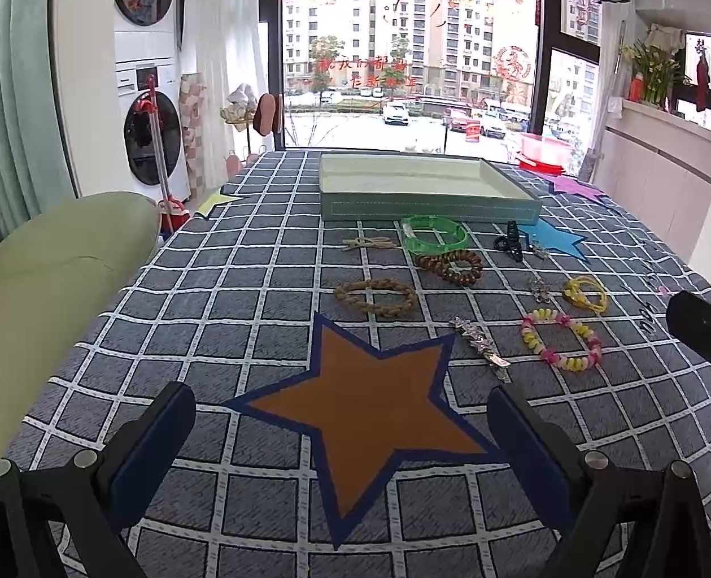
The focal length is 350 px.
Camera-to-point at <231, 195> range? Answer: 46.5 centimetres
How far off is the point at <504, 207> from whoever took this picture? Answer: 40.0 centimetres
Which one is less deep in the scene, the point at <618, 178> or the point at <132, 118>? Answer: the point at <132, 118>
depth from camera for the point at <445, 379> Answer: 21.0 centimetres
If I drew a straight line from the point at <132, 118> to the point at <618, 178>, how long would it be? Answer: 269.5 centimetres
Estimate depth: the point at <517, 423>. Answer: 8.4 centimetres
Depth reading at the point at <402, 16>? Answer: 165.2 centimetres
